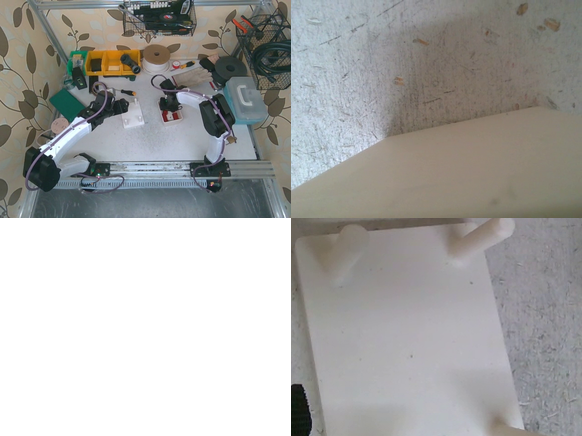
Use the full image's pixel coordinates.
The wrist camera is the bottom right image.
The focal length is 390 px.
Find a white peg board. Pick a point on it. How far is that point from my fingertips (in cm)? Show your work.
Where the fingertips would meet: pixel (465, 411), depth ≈ 9.5 cm
White peg board: pixel (406, 359), depth ≈ 22.9 cm
Ahead = object depth - fingertip depth = 22.9 - 9.5 = 13.4 cm
Right of the fingertips ≈ -3.4 cm
Down from the fingertips ≈ 1.7 cm
Total distance = √(ahead² + right² + down²) = √(13.4² + (-3.4)² + 1.7²) = 13.9 cm
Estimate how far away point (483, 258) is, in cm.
26.9
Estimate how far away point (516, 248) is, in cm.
30.0
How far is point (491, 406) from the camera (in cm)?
24.6
